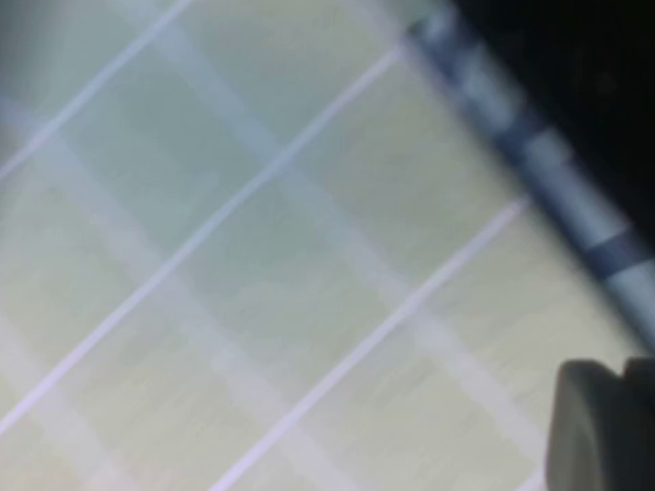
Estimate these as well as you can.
Estimate how far from the lens the spot at 251,143 is.
Answer:
About 20.9 centimeters from the camera.
What's the z-distance of the spot at 141,83 from the camera?
Answer:
About 21.8 centimeters.
Would the spot at 509,237 be more than 30 centimeters from the camera in this shot?
Answer:
nope
The spot at 280,142 and the spot at 70,80: distance?
Answer:
Looks like 6.0 centimeters.
